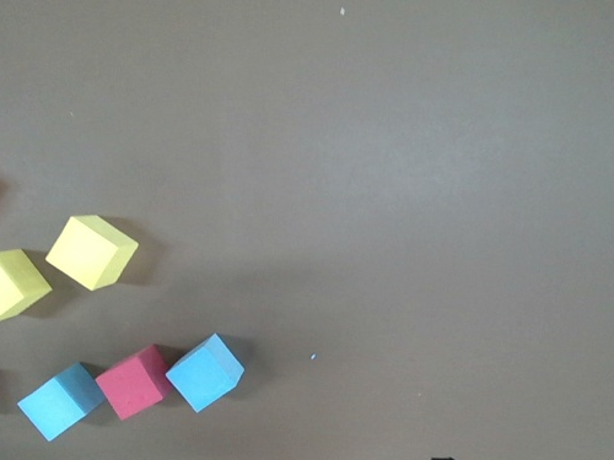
[request] With image x growing to the right, if the target is the pink block at (135,384) and the gripper is at the yellow cube at (1,286), is the error (target x minus gripper x) negative or positive?
[reply] positive
[request] If the wrist camera were aimed at the yellow cube at (1,286), which way should it pan to aim at the pink block at (135,384), right or left?
[reply] right
